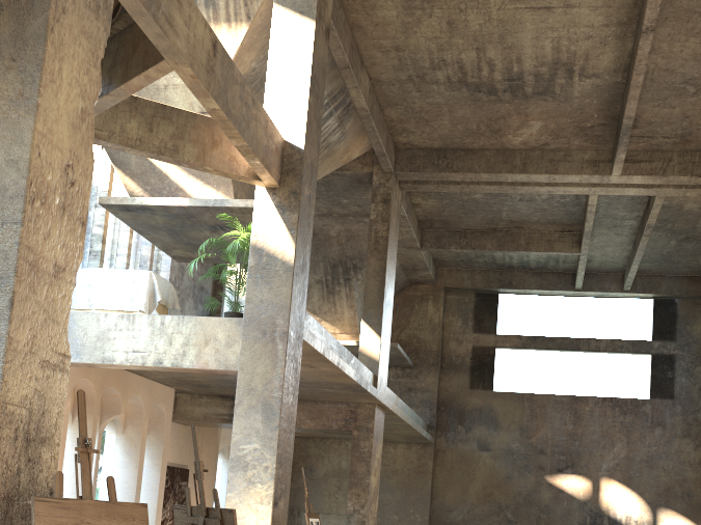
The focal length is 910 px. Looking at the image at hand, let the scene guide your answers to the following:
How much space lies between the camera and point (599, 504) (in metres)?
25.9

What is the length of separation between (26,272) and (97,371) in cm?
1127

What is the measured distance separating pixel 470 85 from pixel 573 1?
3156mm

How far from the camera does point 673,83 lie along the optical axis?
16170 millimetres

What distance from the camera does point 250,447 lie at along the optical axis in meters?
11.3

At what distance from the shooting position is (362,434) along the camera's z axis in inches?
725

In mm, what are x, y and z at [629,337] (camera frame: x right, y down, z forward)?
(16921, 4481, 54410)

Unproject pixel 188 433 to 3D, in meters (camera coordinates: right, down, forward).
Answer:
(-3.66, 3.84, 20.50)

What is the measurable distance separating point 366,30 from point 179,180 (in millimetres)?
3884

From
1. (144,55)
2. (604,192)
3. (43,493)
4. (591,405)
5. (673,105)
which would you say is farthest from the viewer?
(591,405)

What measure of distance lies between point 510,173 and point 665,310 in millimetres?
10468

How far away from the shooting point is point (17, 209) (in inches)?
192

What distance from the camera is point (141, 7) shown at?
8288mm

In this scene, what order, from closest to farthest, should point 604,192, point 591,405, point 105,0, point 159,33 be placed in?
point 105,0, point 159,33, point 604,192, point 591,405

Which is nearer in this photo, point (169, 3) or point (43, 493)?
point (43, 493)

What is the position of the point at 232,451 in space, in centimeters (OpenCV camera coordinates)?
(-149, 237, 1134)

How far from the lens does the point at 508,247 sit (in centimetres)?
2450

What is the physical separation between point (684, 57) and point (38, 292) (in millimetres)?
13051

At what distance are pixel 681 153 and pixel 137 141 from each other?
11838 mm

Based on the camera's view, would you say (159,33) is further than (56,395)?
Yes

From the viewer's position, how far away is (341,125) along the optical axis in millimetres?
18220

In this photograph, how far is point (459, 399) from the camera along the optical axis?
27.6 m

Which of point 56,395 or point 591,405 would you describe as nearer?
point 56,395
